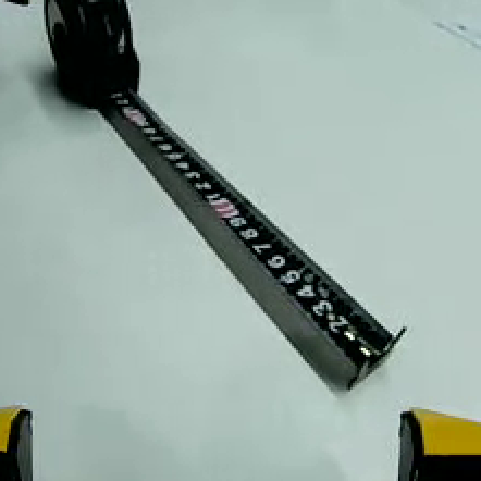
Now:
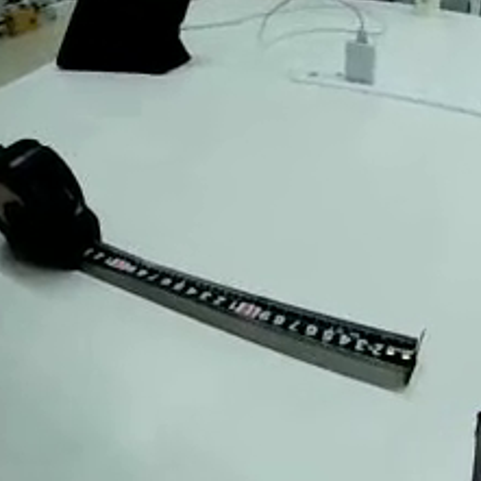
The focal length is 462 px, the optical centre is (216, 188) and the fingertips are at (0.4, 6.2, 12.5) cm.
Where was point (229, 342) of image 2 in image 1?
[189, 235]
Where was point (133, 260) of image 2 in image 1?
[151, 116]
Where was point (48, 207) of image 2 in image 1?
[88, 38]
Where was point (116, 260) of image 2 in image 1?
[135, 111]
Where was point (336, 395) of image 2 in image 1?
[271, 354]
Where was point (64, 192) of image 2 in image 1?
[105, 26]
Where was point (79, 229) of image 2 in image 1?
[115, 70]
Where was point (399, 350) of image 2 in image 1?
[362, 339]
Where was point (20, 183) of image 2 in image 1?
[69, 5]
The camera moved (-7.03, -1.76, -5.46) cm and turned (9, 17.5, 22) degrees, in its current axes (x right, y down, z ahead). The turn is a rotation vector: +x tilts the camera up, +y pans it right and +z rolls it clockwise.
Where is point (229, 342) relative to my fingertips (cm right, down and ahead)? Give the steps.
In image 1: (189, 235)
Lens distortion: small
Corrected for the turn = (189, 235) rotated by (-9, -17.5, -22) degrees = (77, 350)
Parallax in x = 77 - 229 = -152 px
Pixels from centre = 77 - 216 = -139 px
Depth = (focal length * move right - pixels from centre * move ahead) / parallax = (462 * (-7.03) - (-139) * (-5.46)) / (-152) = (-3247.86 - 758.94) / (-152) = -4006.8 / (-152) = 26.4 cm
Right of the camera ~ 0.8 cm
Down from the camera ~ 9.2 cm
Offset = (right, down, depth) - fingertips = (0.8, 9.2, 26.4) - (0.4, 6.2, 12.5) = (0.4, 3.0, 13.9) cm
Would the fingertips close on that exact spot? no
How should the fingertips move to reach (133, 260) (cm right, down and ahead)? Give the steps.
In image 1: (151, 116)
Lens distortion: small
Corrected for the turn = (151, 116) rotated by (-9, -17.5, -22) degrees = (-11, 245)
Parallax in x = -11 - 133 = -144 px
Pixels from centre = -11 - 216 = -227 px
Depth = (focal length * move right - pixels from centre * move ahead) / parallax = (462 * (-7.03) - (-227) * (-5.46)) / (-144) = (-3247.86 - 1239.42) / (-144) = -4487.28 / (-144) = 31.2 cm
Right of the camera = (x - centre x) * depth / focal length = (133 - 216) * 31.2 / 462 = -5.6 cm
Down from the camera = (y - centre y) * depth / focal length = (260 - 188) * 31.2 / 462 = 4.9 cm
Offset = (right, down, depth) - fingertips = (-5.6, 4.9, 31.2) - (0.4, 6.2, 12.5) = (-6.0, -1.3, 18.7) cm
Would the fingertips close on that exact spot? no
